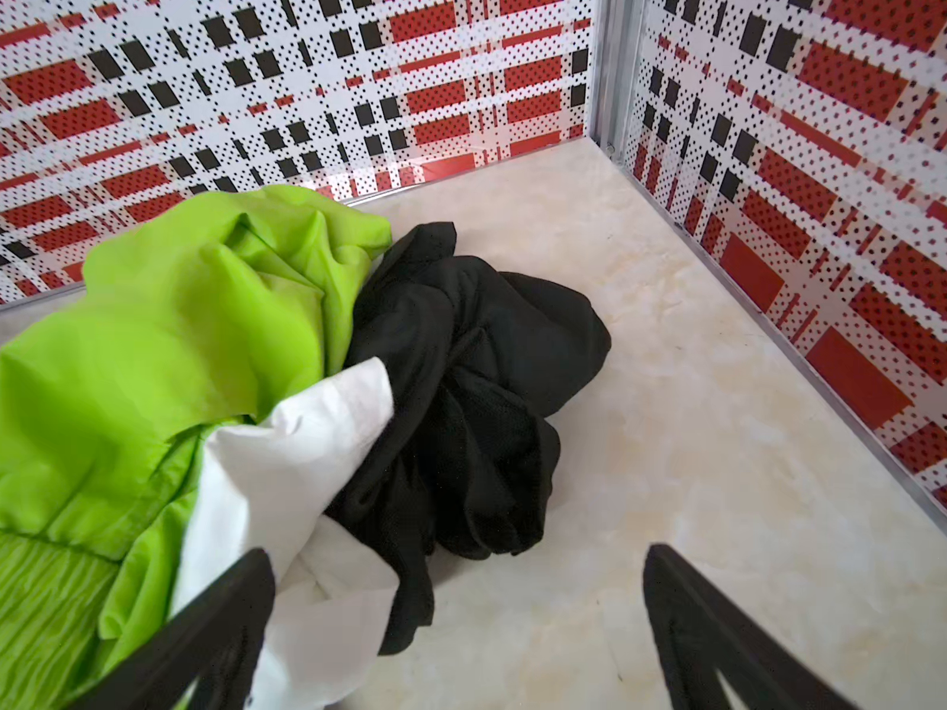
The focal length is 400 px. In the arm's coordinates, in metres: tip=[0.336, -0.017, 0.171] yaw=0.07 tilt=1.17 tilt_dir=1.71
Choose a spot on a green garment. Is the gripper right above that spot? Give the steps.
Green garment: pixel (31, 565)
Spot straight below the gripper: (502, 644)
Error right in the picture ~ -0.168 m
Error up in the picture ~ 0.016 m
Picture right, in the arm's axes = (cos(yaw), sin(yaw)) = (cos(0.07), sin(0.07)) = (0.998, 0.070)
Picture up, in the arm's axes = (-sin(yaw), cos(yaw)) = (-0.070, 0.998)
Move = error right * picture right + error up * picture up = -0.168 * (0.998, 0.070) + 0.016 * (-0.070, 0.998) = (-0.169, 0.004) m
Target = tip + move = (0.336, -0.017) + (-0.169, 0.004) = (0.167, -0.013) m
Length of the move = sqrt((-0.169)**2 + 0.004**2) = 0.169 m
Lined up (within 0.02 m)? 0.169 >= 0.02, so no
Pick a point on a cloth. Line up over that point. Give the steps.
Cloth: pixel (489, 344)
Spot straight below the gripper: (502, 644)
Error right in the picture ~ 0.006 m (as if seen from straight overhead; perspective puts the point's pixel left of the landing spot)
Error up in the picture ~ 0.144 m
Picture right, in the arm's axes = (cos(yaw), sin(yaw)) = (cos(0.07), sin(0.07)) = (0.998, 0.070)
Picture up, in the arm's axes = (-sin(yaw), cos(yaw)) = (-0.070, 0.998)
Move = error right * picture right + error up * picture up = 0.006 * (0.998, 0.070) + 0.144 * (-0.070, 0.998) = (-0.004, 0.144) m
Target = tip + move = (0.336, -0.017) + (-0.004, 0.144) = (0.332, 0.127) m
Length of the move = sqrt((-0.004)**2 + 0.144**2) = 0.144 m
Already lined up (within 0.02 m)? 0.144 >= 0.02, so no
